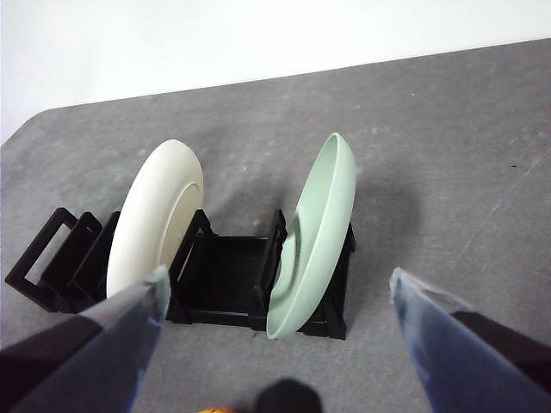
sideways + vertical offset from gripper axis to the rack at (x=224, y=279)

left: 70mm; down: 184mm

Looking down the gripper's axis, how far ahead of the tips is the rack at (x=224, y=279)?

approx. 296mm

